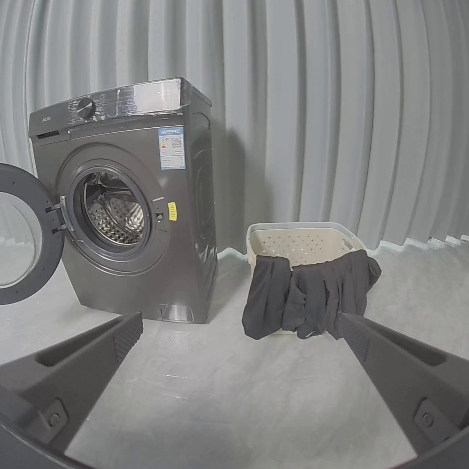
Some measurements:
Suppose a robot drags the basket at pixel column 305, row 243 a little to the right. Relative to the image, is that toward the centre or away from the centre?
away from the centre
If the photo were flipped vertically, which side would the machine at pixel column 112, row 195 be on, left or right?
left
